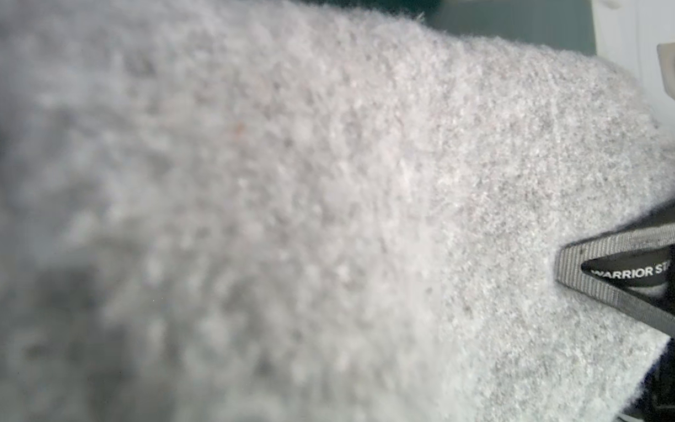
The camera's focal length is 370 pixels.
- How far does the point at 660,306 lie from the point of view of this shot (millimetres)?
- 177 mm
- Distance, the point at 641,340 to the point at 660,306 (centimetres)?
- 2.5 cm
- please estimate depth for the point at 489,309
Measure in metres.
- 0.149 m
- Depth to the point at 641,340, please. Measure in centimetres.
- 19.2 cm
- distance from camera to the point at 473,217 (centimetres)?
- 15.1 cm
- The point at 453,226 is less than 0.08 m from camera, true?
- No
